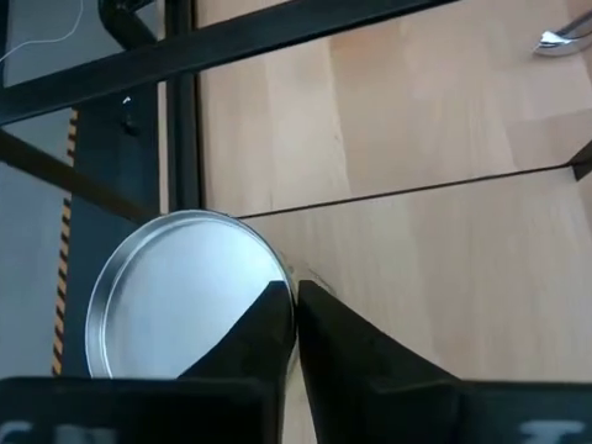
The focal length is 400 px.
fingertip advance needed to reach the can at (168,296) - 0.3in
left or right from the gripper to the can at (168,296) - left
